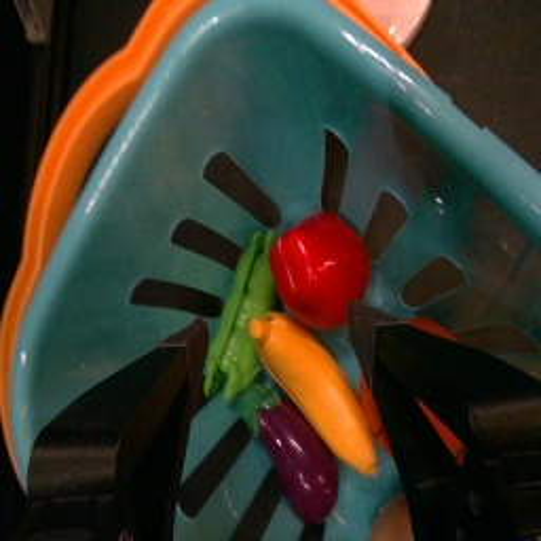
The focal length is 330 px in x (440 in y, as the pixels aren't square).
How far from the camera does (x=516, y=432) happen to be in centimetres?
7.1

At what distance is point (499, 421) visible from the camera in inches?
2.81

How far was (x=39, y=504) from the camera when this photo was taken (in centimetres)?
6.8

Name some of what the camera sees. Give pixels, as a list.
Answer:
- green pea pod [239,324]
- red apple [320,267]
- purple eggplant [294,465]
- orange carrot [320,392]
- teal basket [148,254]

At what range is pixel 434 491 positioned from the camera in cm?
10.0

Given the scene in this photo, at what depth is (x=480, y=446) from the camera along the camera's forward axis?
71mm

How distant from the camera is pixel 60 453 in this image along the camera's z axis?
0.07 metres

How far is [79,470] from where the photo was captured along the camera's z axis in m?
0.07

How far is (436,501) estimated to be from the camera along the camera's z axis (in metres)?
0.10
